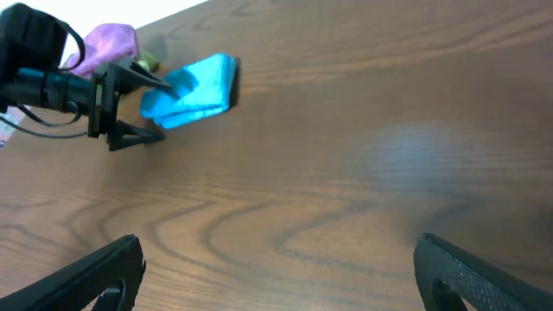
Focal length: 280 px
In the photo, the cloth at x=200, y=81 is found to the left of the gripper.
From the look of it, the cloth at x=200, y=81 is 44.8 centimetres from the camera.
